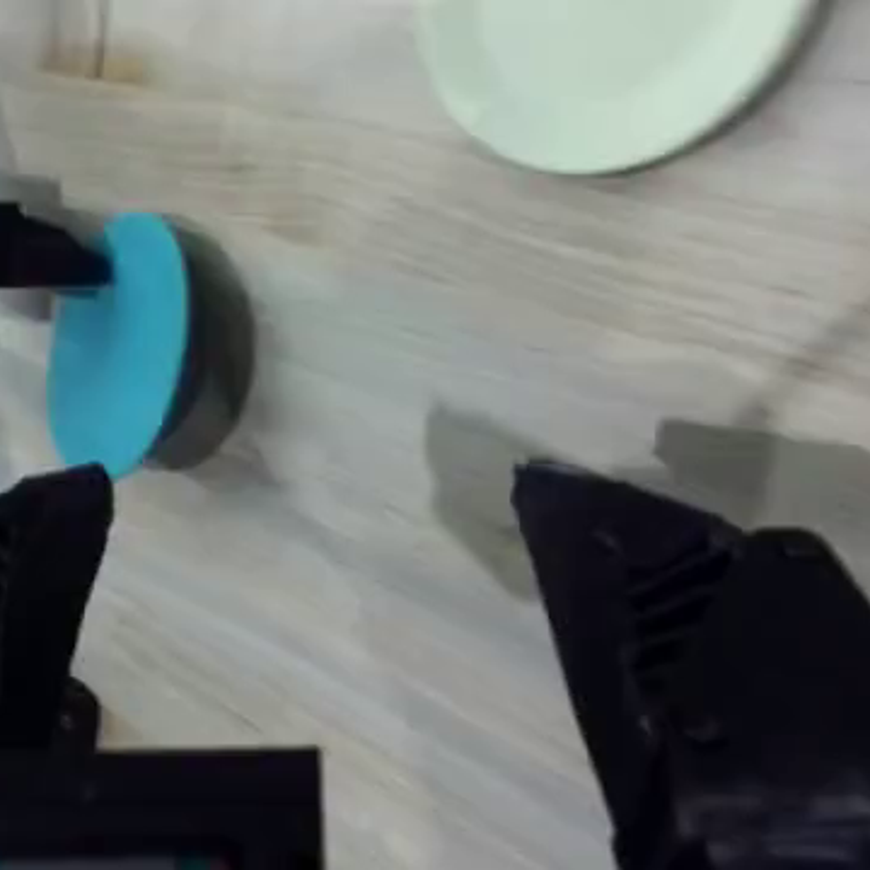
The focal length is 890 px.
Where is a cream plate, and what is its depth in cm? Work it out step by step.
Position in the image: (612, 76)
Opposite edges: (433, 88), (767, 88)
Size in pixels = 767 - 433 = 334 px
Physical size ≈ 9.7 cm
Distance = focal length · physical size / size in pixels = 890 · 9.7 / 334 = 25.8 cm
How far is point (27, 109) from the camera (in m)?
0.416
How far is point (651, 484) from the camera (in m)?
0.266
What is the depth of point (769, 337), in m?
0.242
